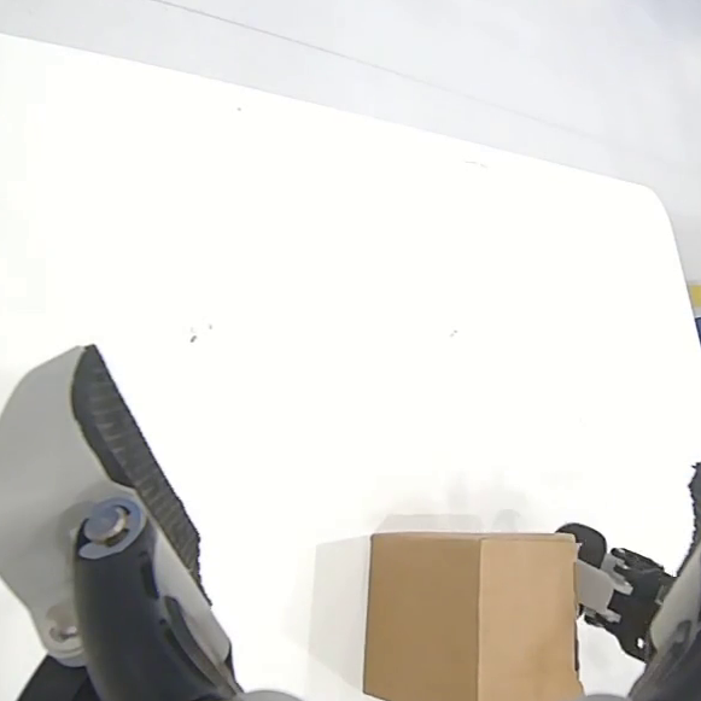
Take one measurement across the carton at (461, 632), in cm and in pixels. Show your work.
Actual size ≈ 10.9 cm
Edges: (366, 632), (576, 632)
Apparent size = 576 - 366 = 210 px
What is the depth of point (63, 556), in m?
0.076
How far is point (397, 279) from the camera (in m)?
0.367
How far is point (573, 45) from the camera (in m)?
2.177
